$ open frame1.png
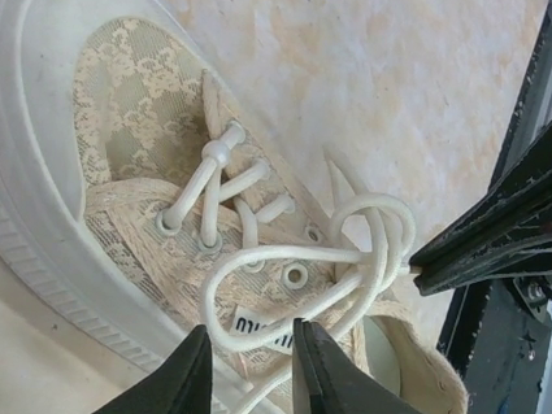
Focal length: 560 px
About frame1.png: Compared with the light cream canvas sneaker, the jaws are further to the right in the image.
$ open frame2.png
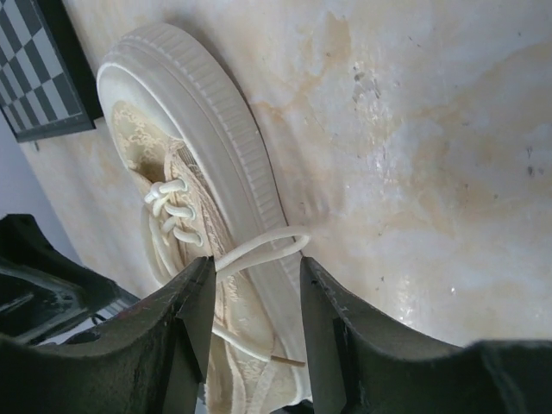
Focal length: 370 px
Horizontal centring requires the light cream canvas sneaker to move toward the right.
